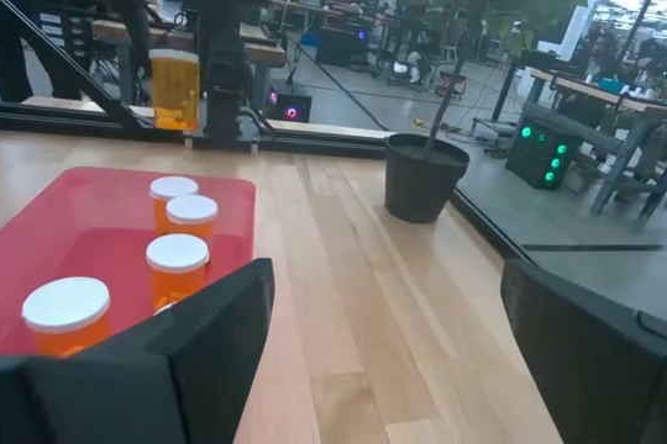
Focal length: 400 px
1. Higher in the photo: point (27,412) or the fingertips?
the fingertips
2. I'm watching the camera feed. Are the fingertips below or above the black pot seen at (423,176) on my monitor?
below
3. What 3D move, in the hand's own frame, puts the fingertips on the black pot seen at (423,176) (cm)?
right 8.5 centimetres, then down 7.5 centimetres, then forward 41.8 centimetres
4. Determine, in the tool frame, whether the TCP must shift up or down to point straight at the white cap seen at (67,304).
down
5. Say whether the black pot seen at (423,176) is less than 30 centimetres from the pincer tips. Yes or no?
no
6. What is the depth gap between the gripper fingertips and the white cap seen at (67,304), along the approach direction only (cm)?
11.5 centimetres
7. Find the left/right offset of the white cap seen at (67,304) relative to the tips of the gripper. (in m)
left 0.185 metres
